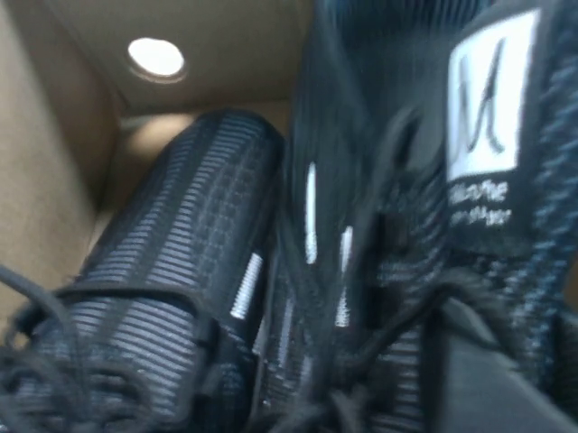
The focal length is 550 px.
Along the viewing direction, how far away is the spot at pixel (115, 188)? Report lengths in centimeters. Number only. 27.1
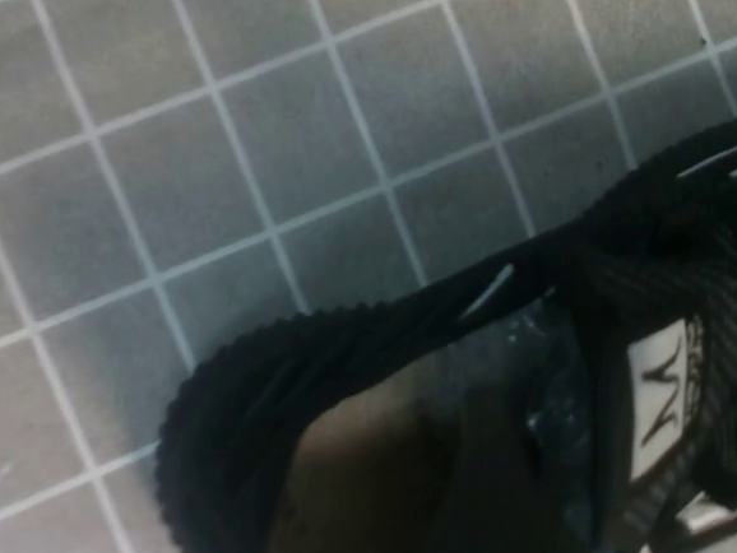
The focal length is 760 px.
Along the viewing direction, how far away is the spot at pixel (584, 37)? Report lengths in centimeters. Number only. 25.6
